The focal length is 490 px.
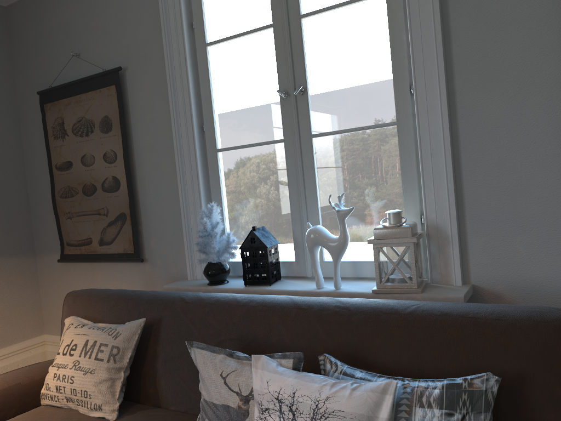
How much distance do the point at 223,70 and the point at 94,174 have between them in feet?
3.56

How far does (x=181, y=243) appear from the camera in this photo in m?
2.72

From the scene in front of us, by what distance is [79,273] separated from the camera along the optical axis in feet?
10.5

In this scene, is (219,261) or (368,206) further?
(219,261)

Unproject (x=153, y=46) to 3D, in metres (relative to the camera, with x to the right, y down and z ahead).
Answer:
(-0.70, -0.89, 2.70)

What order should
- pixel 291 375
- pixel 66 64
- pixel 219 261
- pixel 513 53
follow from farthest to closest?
1. pixel 66 64
2. pixel 219 261
3. pixel 513 53
4. pixel 291 375

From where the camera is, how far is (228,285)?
239 cm

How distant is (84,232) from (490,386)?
101 inches

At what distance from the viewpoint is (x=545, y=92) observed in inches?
69.2

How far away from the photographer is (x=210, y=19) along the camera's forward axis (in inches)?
100

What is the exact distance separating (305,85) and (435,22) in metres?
0.64

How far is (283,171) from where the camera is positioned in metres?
2.39

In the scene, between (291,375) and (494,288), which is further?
(494,288)

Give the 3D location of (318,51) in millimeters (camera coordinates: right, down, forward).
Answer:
(173, -718, 2245)

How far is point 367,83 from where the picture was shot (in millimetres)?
2137

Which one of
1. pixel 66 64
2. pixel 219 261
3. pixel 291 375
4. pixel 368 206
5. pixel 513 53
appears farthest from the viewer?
pixel 66 64

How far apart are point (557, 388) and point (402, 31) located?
4.76 ft

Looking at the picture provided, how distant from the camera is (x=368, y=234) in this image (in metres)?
2.19

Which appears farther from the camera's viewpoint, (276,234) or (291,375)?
(276,234)

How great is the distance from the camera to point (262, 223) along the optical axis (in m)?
2.48

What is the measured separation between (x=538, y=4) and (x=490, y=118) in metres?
0.42

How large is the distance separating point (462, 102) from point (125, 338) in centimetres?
162

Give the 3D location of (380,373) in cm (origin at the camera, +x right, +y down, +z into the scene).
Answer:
(31, 51, 149)
